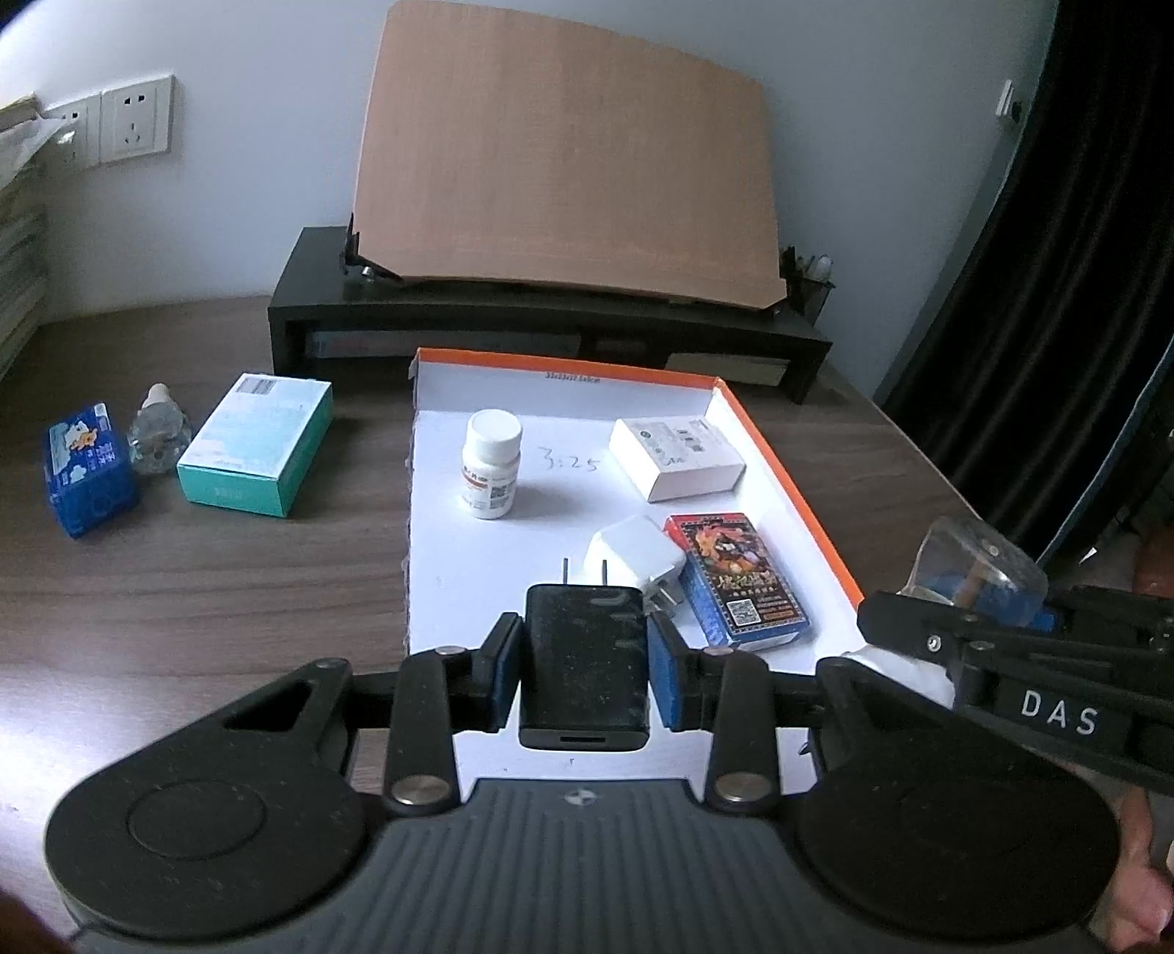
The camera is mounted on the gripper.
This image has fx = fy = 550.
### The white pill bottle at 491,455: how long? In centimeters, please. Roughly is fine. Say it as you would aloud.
Six centimetres

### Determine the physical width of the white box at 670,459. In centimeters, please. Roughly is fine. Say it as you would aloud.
Nine centimetres

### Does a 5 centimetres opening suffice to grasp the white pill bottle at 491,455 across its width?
Yes

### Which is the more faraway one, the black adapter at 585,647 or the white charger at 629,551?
The white charger

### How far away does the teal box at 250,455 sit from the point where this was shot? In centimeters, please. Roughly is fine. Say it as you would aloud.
Twenty-seven centimetres

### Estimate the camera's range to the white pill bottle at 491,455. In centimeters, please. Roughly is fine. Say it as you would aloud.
Twenty-nine centimetres

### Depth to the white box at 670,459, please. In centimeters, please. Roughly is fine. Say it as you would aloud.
Thirty-six centimetres

